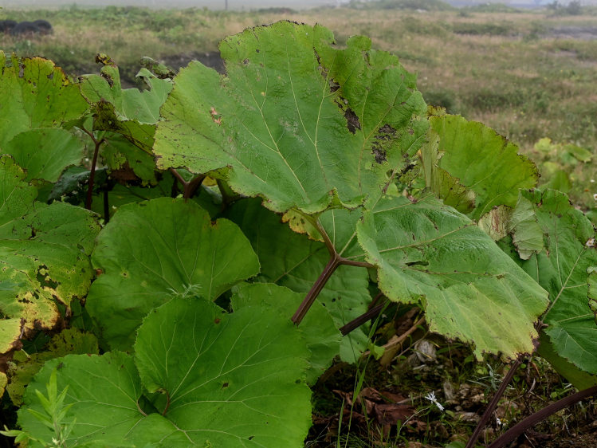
(1) Please report the distance between the lens and the plant stem @ [524, 428]. Answer in a sentence.
Solution: The camera is 4.4 feet from the plant stem @ [524, 428].
